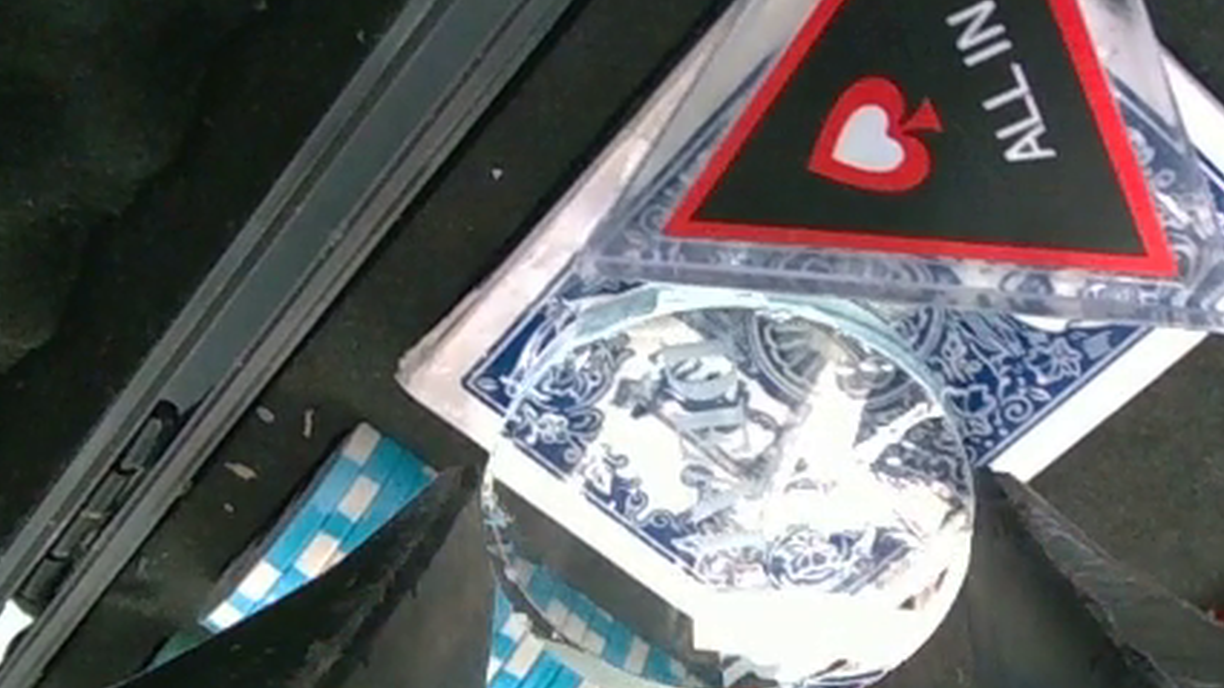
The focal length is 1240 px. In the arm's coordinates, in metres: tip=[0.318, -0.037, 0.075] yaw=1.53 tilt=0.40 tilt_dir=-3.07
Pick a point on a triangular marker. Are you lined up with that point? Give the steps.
Triangular marker: at (923, 151)
Where the gripper would land: (734, 497)
Error right in the picture ~ 0.019 m
Error up in the picture ~ 0.046 m
Picture right, in the arm's axes = (cos(yaw), sin(yaw)) = (cos(1.53), sin(1.53)) = (0.041, 0.999)
Picture up, in the arm's axes = (-sin(yaw), cos(yaw)) = (-0.999, 0.041)
Move = error right * picture right + error up * picture up = 0.019 * (0.041, 0.999) + 0.046 * (-0.999, 0.041) = (-0.045, 0.021) m
New position = tip + move = (0.318, -0.037) + (-0.045, 0.021) = (0.273, -0.016) m
Length of the move = sqrt((-0.045)**2 + 0.021**2) = 0.050 m
Lined up (within 0.02 m)? 0.050 >= 0.02, so no
